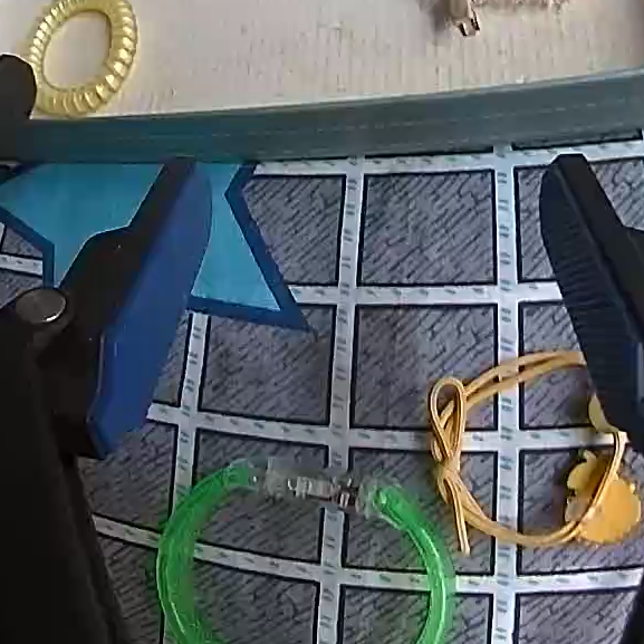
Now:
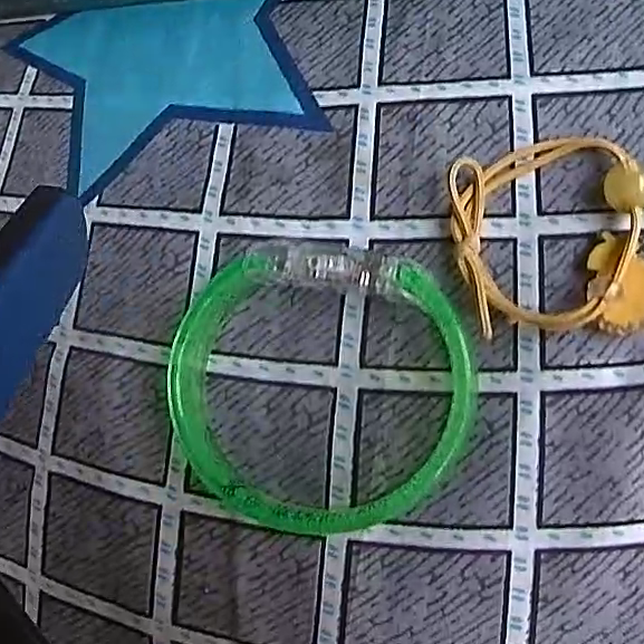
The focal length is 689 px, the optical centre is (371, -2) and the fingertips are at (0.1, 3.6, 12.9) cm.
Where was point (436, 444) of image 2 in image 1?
[416, 637]
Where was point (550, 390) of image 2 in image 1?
[525, 592]
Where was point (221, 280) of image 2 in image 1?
[202, 487]
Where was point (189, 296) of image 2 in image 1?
[172, 487]
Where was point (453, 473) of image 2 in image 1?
out of view
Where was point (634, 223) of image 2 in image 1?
[617, 442]
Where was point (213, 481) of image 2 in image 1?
out of view
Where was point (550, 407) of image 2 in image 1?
[524, 607]
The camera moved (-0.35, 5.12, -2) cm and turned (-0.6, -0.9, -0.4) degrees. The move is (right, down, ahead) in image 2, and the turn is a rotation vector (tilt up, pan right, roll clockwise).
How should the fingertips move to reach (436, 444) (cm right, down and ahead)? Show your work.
Match in image 1: (416, 637)
Lens distortion: too large to triangulate
Depth by eye ≈ 12.7 cm
Right of the camera ≈ 1.4 cm
Down from the camera ≈ 9.8 cm
From the fingertips = (right, down, depth) - fingertips = (1.4, 9.8, 12.7) - (0.1, 3.6, 12.9) = (1.3, 6.2, -0.2) cm
If I closed now, would that point be between the fingertips? no
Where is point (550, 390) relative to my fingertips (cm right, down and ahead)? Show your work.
Match in image 1: (525, 592)
Lens distortion: too large to triangulate
Depth by eye ≈ 13.7 cm
Right of the camera ≈ 4.1 cm
Down from the camera ≈ 9.1 cm
From the fingertips = (right, down, depth) - fingertips = (4.1, 9.1, 13.7) - (0.1, 3.6, 12.9) = (4.0, 5.5, 0.8) cm
If I closed now, would that point be between the fingertips? no
